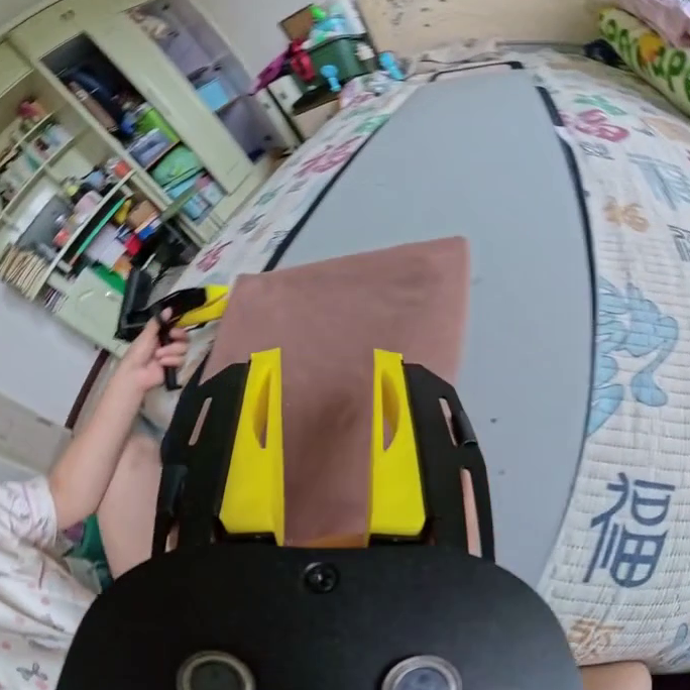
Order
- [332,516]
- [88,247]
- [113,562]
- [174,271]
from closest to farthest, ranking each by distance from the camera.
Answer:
[332,516]
[113,562]
[88,247]
[174,271]

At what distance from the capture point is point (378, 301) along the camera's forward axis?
0.314 m

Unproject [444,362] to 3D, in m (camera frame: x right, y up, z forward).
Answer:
(0.091, -0.015, 0.251)

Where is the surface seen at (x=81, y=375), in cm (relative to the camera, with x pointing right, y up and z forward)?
(-244.2, -25.5, 192.5)

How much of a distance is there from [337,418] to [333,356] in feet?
0.225

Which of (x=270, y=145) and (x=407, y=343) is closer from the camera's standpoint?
(x=407, y=343)

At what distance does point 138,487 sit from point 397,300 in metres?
0.474

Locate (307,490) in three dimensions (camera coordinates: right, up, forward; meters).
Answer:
(-0.032, -0.126, 0.225)

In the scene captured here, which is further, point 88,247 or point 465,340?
point 88,247

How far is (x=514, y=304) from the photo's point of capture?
0.251 meters

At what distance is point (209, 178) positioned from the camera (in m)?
2.154

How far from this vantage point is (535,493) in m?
0.169

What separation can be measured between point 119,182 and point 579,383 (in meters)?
2.644

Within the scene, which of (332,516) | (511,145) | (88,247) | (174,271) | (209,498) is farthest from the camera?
(174,271)

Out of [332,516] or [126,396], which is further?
[126,396]

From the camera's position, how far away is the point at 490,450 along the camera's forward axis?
19.8 centimetres

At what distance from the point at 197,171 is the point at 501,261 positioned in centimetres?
269.3

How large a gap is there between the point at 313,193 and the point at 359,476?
0.628 meters

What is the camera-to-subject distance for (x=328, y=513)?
206mm

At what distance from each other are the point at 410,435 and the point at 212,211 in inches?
107.87

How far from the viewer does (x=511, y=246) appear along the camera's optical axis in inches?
11.33

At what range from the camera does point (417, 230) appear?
0.366m

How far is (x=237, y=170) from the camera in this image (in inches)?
90.72
